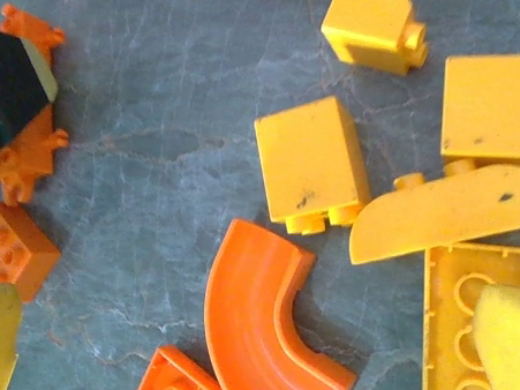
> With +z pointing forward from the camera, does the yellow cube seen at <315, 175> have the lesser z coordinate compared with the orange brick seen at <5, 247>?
yes
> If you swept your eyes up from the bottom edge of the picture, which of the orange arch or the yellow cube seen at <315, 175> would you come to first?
the orange arch
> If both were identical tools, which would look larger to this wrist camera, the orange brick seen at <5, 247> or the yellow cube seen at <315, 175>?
the yellow cube
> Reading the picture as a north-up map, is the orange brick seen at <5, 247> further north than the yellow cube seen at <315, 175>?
no
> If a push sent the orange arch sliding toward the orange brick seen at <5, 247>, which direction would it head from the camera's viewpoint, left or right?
left
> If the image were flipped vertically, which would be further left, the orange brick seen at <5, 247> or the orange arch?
the orange brick
